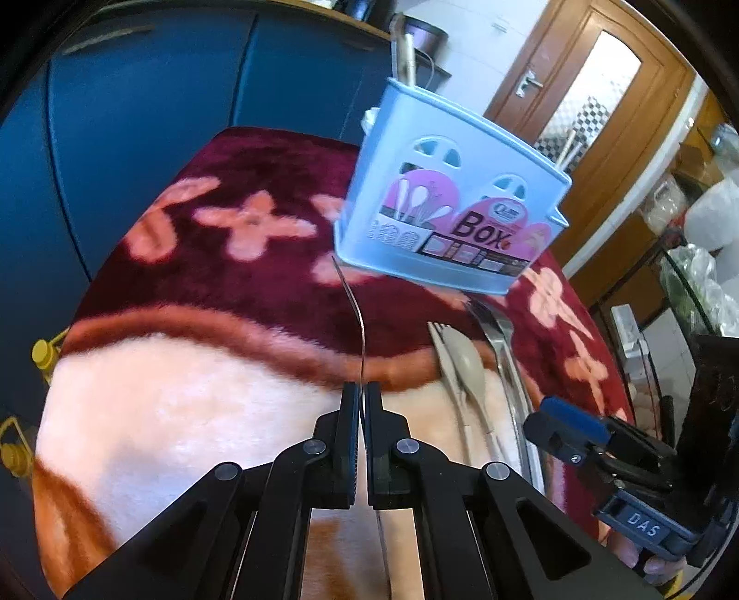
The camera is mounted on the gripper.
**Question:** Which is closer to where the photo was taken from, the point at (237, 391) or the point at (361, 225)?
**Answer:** the point at (237, 391)

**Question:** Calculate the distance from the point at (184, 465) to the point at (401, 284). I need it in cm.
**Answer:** 19.3 cm

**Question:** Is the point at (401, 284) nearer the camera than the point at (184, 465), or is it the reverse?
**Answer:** the point at (184, 465)

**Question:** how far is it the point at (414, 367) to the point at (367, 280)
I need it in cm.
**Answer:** 7.6 cm

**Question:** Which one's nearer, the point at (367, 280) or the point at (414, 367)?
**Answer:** the point at (414, 367)

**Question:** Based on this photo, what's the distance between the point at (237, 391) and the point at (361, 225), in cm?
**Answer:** 14.1 cm

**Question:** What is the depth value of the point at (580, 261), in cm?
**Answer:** 125.9 cm

